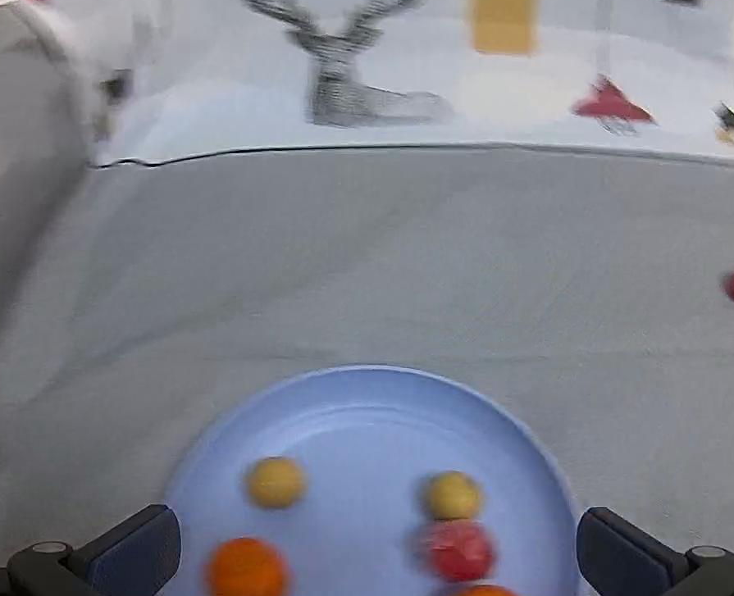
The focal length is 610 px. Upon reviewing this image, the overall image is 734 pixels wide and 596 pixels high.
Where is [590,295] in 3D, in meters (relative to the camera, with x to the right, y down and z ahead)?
(0.144, -0.004, 0.378)

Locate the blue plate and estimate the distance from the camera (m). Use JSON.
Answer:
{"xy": [368, 408], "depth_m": 0.313}

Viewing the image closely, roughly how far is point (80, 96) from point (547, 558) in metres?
0.446

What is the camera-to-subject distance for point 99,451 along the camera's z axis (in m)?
0.303

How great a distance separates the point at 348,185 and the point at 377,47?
16.7 cm

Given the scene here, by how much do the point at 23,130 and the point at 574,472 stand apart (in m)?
0.390

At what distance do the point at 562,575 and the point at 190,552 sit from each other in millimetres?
175

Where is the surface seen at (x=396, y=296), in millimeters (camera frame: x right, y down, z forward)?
(18, -1, 376)

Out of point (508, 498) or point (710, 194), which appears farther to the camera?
point (710, 194)

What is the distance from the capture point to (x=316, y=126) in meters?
0.500

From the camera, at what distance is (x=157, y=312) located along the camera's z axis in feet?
1.212

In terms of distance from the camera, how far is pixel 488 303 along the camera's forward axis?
372 millimetres

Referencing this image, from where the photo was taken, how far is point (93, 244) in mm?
414

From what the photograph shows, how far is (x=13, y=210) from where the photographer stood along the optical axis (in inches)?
12.83

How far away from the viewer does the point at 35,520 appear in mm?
274

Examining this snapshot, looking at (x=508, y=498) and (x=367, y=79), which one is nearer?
(x=508, y=498)

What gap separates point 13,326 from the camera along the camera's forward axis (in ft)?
1.119

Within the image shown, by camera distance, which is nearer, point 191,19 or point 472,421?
point 472,421
